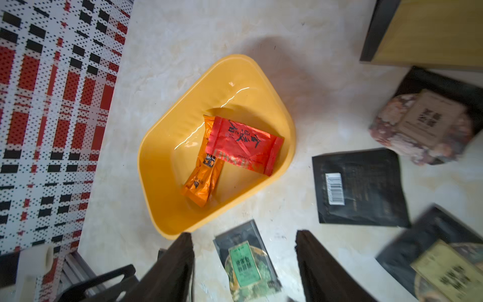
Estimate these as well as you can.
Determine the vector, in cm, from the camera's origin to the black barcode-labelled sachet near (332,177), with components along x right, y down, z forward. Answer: (11.4, 3.3, 21.2)
